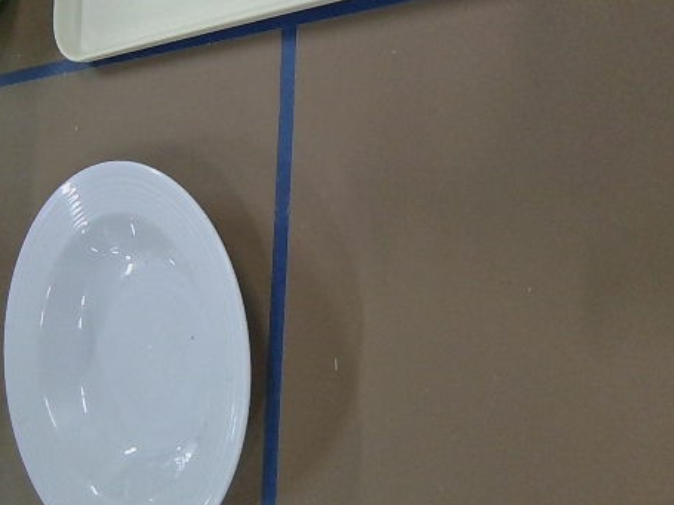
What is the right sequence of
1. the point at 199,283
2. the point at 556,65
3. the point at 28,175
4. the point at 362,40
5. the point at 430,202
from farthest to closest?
the point at 28,175 > the point at 199,283 > the point at 362,40 > the point at 430,202 > the point at 556,65

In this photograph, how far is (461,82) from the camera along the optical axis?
11.68 inches

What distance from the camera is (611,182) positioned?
261 mm

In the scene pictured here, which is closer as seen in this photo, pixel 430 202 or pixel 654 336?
pixel 654 336

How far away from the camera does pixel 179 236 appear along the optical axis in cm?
35.8

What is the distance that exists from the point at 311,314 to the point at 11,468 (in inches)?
12.47

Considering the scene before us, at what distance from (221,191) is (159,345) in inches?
3.88

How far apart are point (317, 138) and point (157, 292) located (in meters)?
0.138

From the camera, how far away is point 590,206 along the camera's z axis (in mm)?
266

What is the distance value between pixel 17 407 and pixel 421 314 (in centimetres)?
28.8

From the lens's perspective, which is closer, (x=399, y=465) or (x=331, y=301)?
(x=399, y=465)

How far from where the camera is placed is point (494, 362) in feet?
0.951

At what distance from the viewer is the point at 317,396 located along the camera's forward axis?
0.344 meters

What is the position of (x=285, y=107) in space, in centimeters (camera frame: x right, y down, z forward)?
(-2.7, -7.6, 35.5)

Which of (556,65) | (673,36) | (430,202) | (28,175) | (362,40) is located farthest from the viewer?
(28,175)

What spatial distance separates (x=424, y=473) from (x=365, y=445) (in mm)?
32

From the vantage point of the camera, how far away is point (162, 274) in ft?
1.309

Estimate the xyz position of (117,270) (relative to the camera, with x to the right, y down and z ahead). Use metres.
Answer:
(-0.135, 0.011, 0.419)

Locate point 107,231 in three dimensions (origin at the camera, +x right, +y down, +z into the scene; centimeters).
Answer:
(-13.8, -1.2, 40.6)

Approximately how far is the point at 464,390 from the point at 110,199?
226 millimetres

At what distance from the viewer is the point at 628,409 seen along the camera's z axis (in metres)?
0.259

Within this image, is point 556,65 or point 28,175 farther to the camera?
point 28,175

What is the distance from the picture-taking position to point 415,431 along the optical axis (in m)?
0.313
